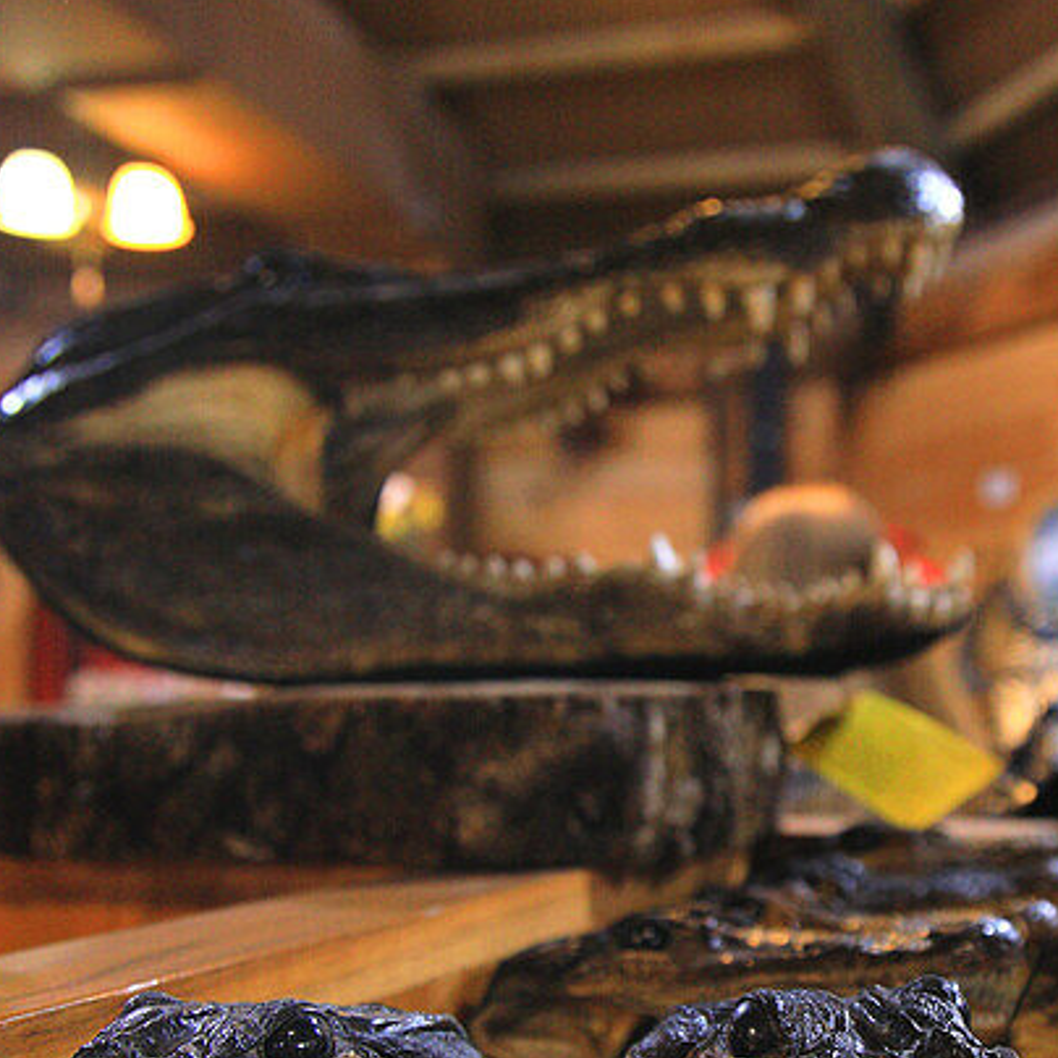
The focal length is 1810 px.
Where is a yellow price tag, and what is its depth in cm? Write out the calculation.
Pixel: (896, 758)
Endpoints: (805, 737), (988, 784)
Apparent size = √((988 − 805)² + (784 − 737)²) = 189 px
Physical size ≈ 7.5 cm
Distance = focal length × physical size ÷ apparent size = 1810 × 7.5 ÷ 189 = 71.8 cm
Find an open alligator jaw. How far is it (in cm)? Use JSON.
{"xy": [407, 370], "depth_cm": 67.4}
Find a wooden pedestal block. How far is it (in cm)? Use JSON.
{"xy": [381, 773], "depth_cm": 61.0}
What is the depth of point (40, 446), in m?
0.655
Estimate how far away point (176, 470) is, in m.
0.655
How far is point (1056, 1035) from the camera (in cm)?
53.8
